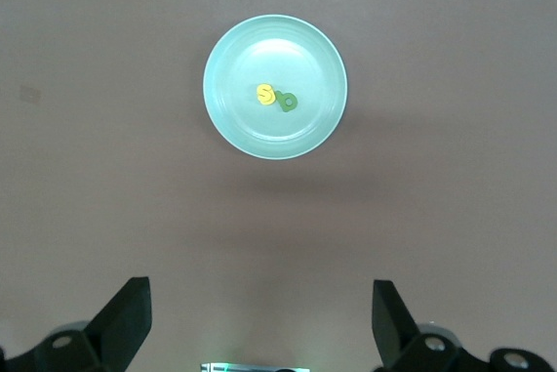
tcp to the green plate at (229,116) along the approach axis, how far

~15.6 in

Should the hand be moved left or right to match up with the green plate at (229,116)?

left

